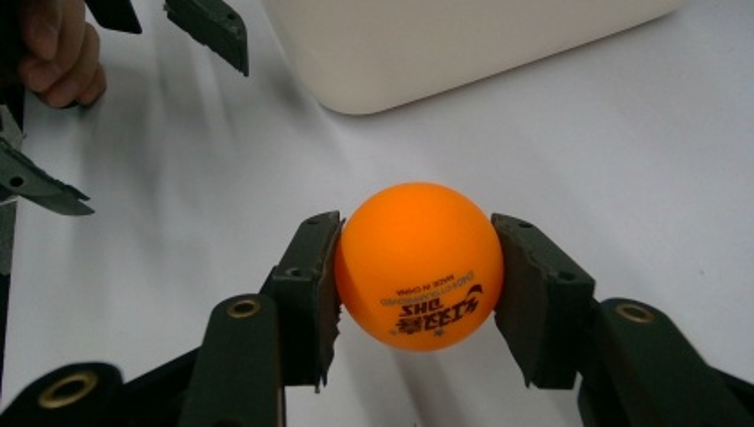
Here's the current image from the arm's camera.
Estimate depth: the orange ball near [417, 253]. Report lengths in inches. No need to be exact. 3
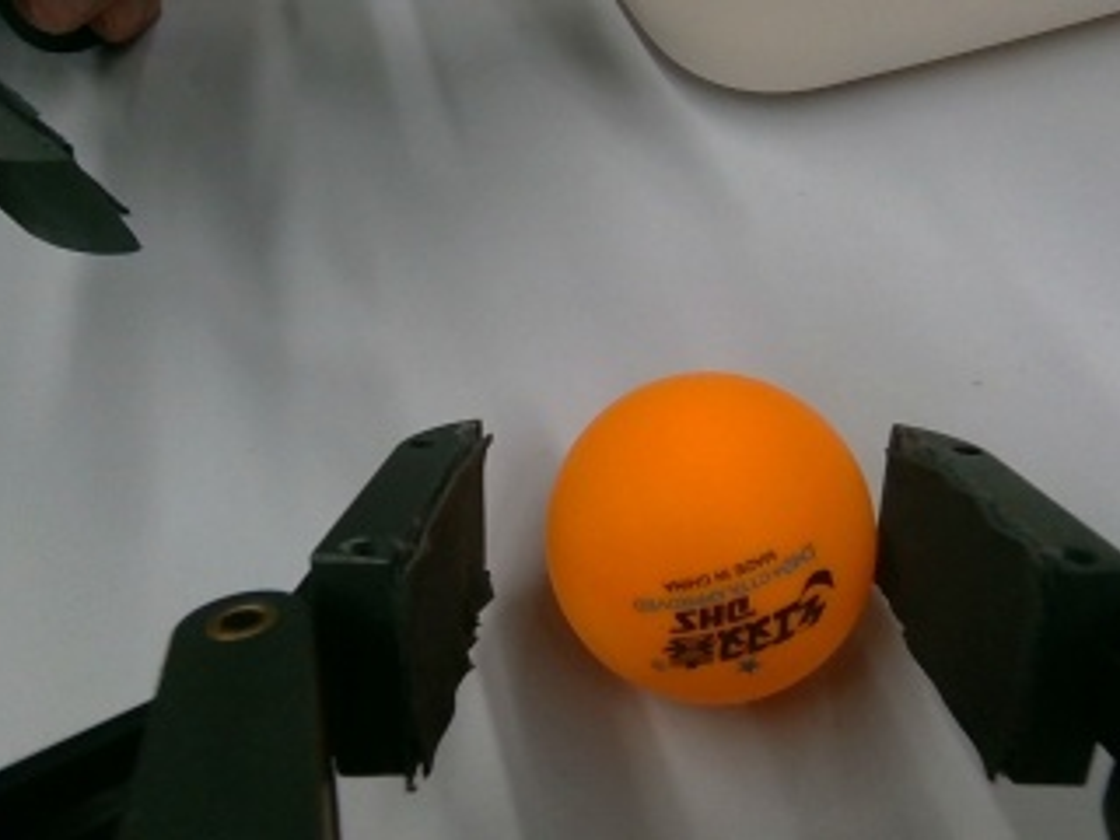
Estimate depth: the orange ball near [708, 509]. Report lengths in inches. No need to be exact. 3
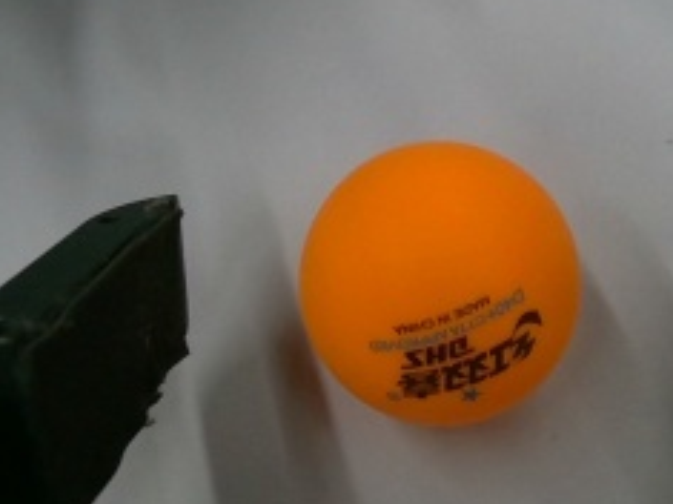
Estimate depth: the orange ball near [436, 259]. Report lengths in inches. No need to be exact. 3
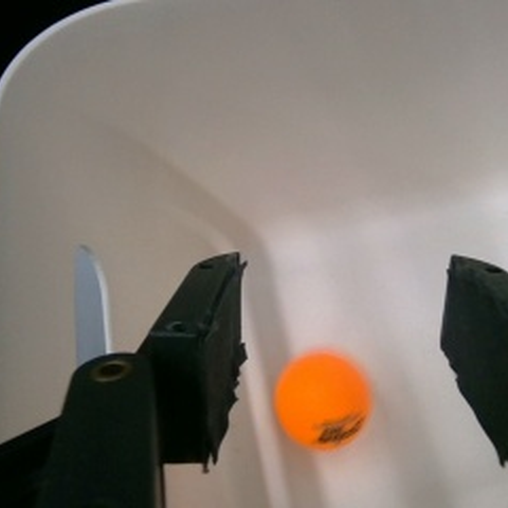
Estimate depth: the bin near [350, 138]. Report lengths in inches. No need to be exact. 8
